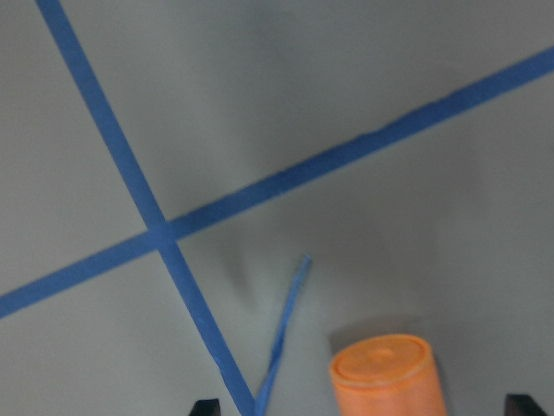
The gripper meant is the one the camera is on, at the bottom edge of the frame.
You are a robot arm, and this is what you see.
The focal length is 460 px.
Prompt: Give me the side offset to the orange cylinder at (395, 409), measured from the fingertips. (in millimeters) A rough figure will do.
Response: 16 to the right

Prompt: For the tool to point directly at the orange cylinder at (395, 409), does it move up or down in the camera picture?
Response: down

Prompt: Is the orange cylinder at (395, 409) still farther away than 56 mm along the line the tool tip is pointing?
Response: No.

